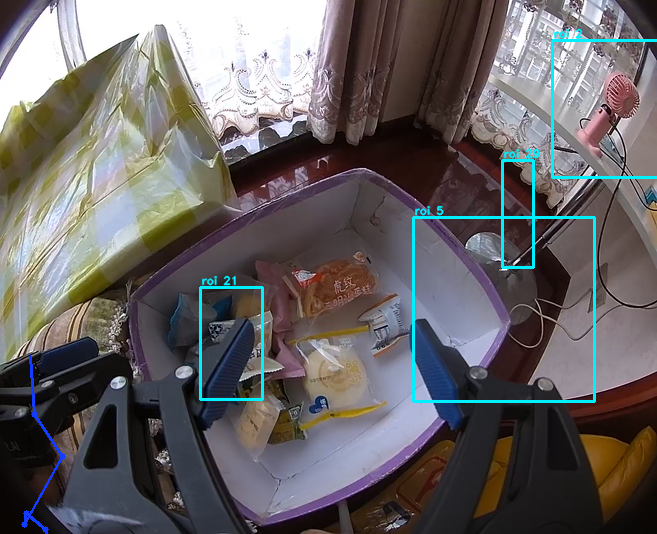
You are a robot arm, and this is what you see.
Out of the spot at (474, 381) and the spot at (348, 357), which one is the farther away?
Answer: spot at (348, 357)
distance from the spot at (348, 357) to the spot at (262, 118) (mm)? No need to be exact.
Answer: 1166
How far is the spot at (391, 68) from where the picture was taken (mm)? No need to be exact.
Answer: 922
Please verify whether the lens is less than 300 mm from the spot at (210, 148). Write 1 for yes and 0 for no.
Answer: 1
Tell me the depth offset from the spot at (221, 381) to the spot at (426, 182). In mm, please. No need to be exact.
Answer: 1182
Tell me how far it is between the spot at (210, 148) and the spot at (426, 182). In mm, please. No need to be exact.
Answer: 1236
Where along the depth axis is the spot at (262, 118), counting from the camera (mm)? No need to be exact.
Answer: 1055
